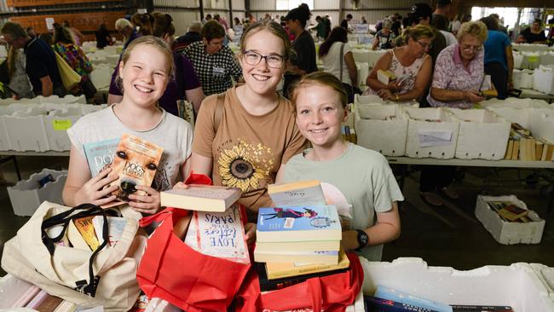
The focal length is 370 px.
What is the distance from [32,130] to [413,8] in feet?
12.9

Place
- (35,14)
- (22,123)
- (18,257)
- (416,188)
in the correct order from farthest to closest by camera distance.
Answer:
(35,14) → (416,188) → (22,123) → (18,257)

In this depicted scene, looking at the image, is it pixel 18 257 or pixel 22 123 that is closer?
pixel 18 257

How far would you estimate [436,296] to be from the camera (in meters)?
1.29

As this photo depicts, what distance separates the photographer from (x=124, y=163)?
131cm

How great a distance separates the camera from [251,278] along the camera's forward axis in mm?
1064

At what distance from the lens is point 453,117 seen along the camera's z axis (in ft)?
9.93

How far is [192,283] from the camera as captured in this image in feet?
3.24

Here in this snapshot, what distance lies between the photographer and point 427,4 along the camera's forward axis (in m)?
3.99

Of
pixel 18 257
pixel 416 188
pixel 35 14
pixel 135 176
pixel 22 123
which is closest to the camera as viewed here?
pixel 18 257

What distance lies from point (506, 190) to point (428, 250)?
1.67m

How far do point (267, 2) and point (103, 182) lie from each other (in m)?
27.9

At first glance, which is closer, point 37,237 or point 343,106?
point 37,237

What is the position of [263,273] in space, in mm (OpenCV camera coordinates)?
(-36, 320, 1022)

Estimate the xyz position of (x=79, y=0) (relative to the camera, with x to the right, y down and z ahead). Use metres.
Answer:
(-7.73, -6.09, 14.66)

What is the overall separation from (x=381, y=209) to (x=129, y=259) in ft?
2.86

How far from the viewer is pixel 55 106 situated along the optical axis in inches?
144

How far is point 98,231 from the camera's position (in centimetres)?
120

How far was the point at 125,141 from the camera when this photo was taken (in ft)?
4.23

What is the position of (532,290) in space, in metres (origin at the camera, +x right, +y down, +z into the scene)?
(0.80, 0.42, 1.17)

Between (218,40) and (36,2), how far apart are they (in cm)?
1627

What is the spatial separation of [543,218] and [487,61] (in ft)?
6.25
